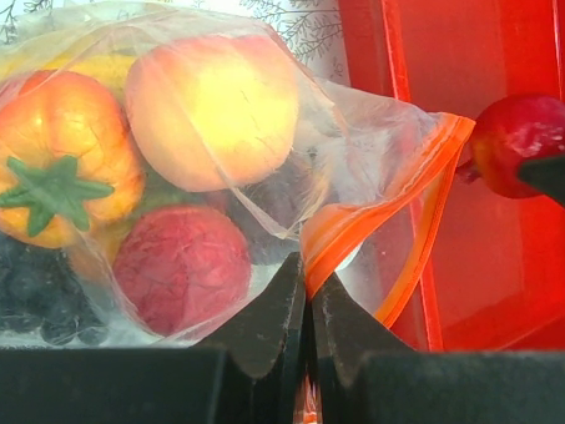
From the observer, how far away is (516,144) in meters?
0.309

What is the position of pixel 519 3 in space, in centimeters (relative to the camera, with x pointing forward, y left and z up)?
(44.4, -22.4, 19.8)

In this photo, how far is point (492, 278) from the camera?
18.29 inches

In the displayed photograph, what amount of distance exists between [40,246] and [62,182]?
41 millimetres

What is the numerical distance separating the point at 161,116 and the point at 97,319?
0.120 metres

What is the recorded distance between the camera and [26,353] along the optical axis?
0.112ft

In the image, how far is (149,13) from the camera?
0.306 m

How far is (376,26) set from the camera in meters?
0.307

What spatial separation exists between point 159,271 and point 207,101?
0.083 m

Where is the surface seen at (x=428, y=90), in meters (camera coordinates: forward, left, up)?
(0.409, -0.125, 0.104)

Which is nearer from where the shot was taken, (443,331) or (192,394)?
(192,394)

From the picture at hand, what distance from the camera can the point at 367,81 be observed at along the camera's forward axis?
350 millimetres

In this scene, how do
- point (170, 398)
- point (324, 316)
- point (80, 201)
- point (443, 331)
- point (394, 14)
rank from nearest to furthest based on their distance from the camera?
1. point (170, 398)
2. point (324, 316)
3. point (80, 201)
4. point (394, 14)
5. point (443, 331)

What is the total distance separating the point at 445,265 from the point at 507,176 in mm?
137

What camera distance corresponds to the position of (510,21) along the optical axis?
0.442 meters

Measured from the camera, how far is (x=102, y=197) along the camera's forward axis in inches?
8.82

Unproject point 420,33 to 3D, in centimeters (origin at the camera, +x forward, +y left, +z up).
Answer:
(40.0, -11.6, 15.0)

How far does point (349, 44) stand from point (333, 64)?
1.9 centimetres

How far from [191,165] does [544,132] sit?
22.4 centimetres

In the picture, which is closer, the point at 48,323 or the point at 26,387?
the point at 26,387

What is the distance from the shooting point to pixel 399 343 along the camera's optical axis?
0.258 feet

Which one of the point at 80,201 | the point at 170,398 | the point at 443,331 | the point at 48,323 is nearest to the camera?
the point at 170,398

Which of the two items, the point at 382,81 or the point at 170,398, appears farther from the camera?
the point at 382,81
